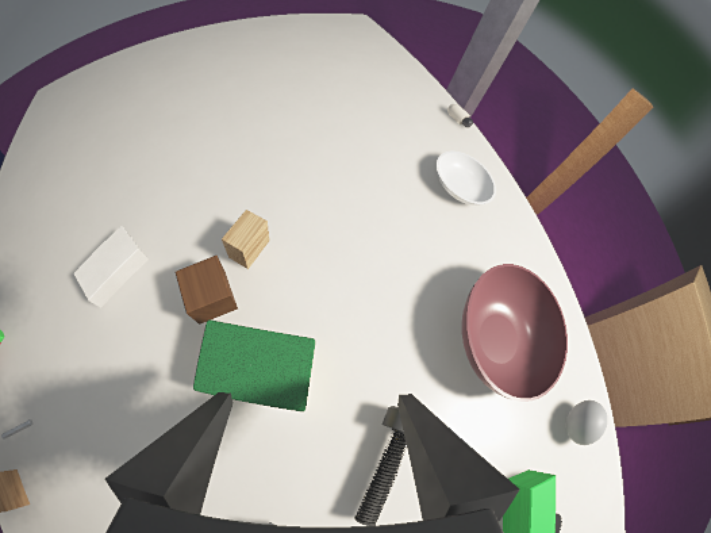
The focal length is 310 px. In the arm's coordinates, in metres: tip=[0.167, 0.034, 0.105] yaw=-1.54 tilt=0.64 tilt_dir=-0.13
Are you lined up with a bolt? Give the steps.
Bolt: pixel (384, 471)
Where the gripper would land if lowered straight down: (307, 399)
Error right in the image ≈ 0.061 m
Error up in the image ≈ -0.062 m
Image right, in the arm's axes = (cos(yaw), sin(yaw)) = (cos(-1.54), sin(-1.54)) = (0.031, -1.000)
Image up, in the arm's axes = (-sin(yaw), cos(yaw)) = (1.000, 0.031)
Move = error right × image right + error up × image up = 0.061 × (0.031, -1.000) + (-0.062) × (1.000, 0.031) = (-0.060, -0.063) m
New position = tip + move = (0.167, 0.034) + (-0.060, -0.063) = (0.107, -0.029) m
Distance to move = √((-0.060)² + (-0.063)²) = 0.087 m
Lined up (within 0.02 m)? 0.087 ≥ 0.02, so no
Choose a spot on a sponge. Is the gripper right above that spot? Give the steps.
Sponge: pixel (256, 365)
Where the gripper would land if lowered straight down: (307, 399)
Error right in the image ≈ -0.041 m
Error up in the image ≈ 0.024 m
Image right, in the arm's axes = (cos(yaw), sin(yaw)) = (cos(-1.54), sin(-1.54)) = (0.031, -1.000)
Image up, in the arm's axes = (-sin(yaw), cos(yaw)) = (1.000, 0.031)
Move = error right × image right + error up × image up = -0.041 × (0.031, -1.000) + 0.024 × (1.000, 0.031) = (0.023, 0.042) m
New position = tip + move = (0.167, 0.034) + (0.023, 0.042) = (0.190, 0.076) m
Distance to move = √(0.023² + 0.042²) = 0.048 m
Lined up (within 0.02 m)? 0.048 ≥ 0.02, so no
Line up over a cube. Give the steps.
Cube: pixel (206, 290)
Where the gripper would land if lowered straight down: (307, 399)
Error right in the image ≈ -0.086 m
Error up in the image ≈ 0.083 m
Image right, in the arm's axes = (cos(yaw), sin(yaw)) = (cos(-1.54), sin(-1.54)) = (0.031, -1.000)
Image up, in the arm's axes = (-sin(yaw), cos(yaw)) = (1.000, 0.031)
Move = error right × image right + error up × image up = -0.086 × (0.031, -1.000) + 0.083 × (1.000, 0.031) = (0.080, 0.089) m
New position = tip + move = (0.167, 0.034) + (0.080, 0.089) = (0.247, 0.123) m
Distance to move = √(0.080² + 0.089²) = 0.120 m
Lined up to begin with (within 0.02 m)? 0.120 ≥ 0.02, so no
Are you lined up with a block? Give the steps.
Block: pixel (246, 238)
Where the gripper would land if lowered straight down: (307, 399)
Error right in the image ≈ -0.058 m
Error up in the image ≈ 0.132 m
Image right, in the arm's axes = (cos(yaw), sin(yaw)) = (cos(-1.54), sin(-1.54)) = (0.031, -1.000)
Image up, in the arm's axes = (-sin(yaw), cos(yaw)) = (1.000, 0.031)
Move = error right × image right + error up × image up = -0.058 × (0.031, -1.000) + 0.132 × (1.000, 0.031) = (0.130, 0.062) m
New position = tip + move = (0.167, 0.034) + (0.130, 0.062) = (0.297, 0.096) m
Distance to move = √(0.130² + 0.062²) = 0.144 m
Lined up (within 0.02 m)? 0.144 ≥ 0.02, so no
